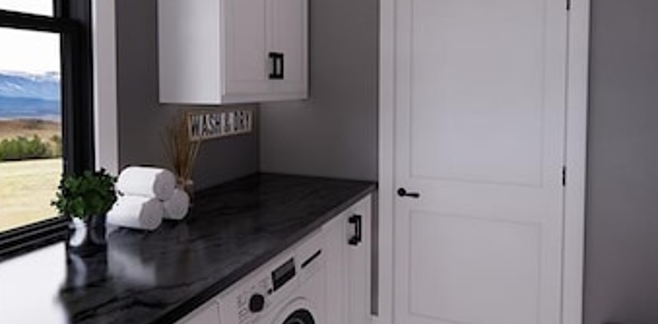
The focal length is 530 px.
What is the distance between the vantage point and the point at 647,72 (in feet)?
7.38

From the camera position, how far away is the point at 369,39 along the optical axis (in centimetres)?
270

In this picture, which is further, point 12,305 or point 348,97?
point 348,97

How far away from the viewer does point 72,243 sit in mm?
1636

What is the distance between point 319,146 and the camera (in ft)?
9.47

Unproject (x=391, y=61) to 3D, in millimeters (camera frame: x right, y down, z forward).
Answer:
(313, -518, 2668)

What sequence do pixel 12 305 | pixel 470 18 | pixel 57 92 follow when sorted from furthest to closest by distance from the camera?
pixel 470 18, pixel 57 92, pixel 12 305

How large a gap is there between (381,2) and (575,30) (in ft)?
2.98

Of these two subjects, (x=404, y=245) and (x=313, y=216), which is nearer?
(x=313, y=216)

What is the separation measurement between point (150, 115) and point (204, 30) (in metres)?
0.42

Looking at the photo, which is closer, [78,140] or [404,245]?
[78,140]

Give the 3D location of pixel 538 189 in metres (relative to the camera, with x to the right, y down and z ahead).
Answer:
(0.97, 0.12, 2.51)

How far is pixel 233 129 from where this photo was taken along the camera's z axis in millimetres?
2731

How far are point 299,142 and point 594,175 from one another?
1.44 m

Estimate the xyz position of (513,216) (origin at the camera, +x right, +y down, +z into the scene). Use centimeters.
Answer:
(87, 25, 258)

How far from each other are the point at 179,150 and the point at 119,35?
52 centimetres

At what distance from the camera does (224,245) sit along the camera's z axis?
66.5 inches

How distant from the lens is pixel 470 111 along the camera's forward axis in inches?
101

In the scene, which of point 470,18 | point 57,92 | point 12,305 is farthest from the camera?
point 470,18

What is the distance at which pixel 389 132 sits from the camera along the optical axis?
8.95 ft

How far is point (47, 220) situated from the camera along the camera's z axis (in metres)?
1.82

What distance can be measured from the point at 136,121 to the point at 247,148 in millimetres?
897

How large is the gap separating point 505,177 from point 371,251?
2.59 feet
